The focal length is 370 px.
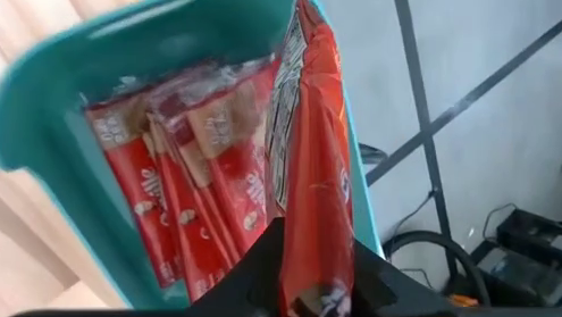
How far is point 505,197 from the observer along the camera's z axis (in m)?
2.277

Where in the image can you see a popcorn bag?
(309,156)

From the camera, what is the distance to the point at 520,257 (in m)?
2.084

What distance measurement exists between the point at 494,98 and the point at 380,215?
93.4 centimetres

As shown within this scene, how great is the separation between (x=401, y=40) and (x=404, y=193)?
26.85 inches

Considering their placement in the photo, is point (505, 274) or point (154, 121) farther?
point (505, 274)

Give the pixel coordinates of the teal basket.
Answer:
(34, 86)

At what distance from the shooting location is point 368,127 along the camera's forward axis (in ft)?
4.931

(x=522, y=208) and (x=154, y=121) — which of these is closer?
(x=154, y=121)

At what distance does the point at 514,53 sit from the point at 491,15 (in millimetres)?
322

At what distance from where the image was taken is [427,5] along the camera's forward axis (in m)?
1.552

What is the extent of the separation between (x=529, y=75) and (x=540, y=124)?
38.6 centimetres

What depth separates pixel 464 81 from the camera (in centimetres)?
180.3

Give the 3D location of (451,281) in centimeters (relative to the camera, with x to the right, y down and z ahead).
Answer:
(96.0, 69.2, 207.7)

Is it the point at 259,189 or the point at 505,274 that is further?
the point at 505,274

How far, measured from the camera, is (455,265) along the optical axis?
2.033 metres

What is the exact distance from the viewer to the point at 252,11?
243 millimetres

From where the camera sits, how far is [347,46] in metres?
1.357

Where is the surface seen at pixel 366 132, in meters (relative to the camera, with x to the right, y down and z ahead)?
(0.342, -0.105, 1.500)
